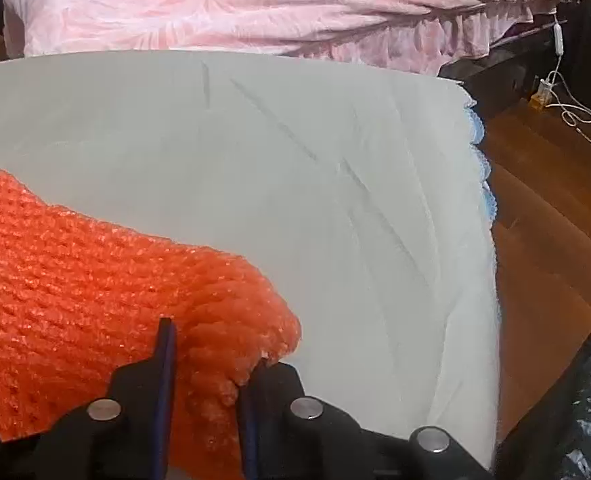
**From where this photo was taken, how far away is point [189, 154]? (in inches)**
8.8 in

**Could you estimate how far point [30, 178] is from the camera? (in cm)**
20.9 cm

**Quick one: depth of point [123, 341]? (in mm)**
121 mm

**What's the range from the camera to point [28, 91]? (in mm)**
285 mm

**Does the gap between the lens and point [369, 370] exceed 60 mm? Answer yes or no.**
yes

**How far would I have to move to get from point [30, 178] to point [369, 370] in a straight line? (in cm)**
21.3 cm

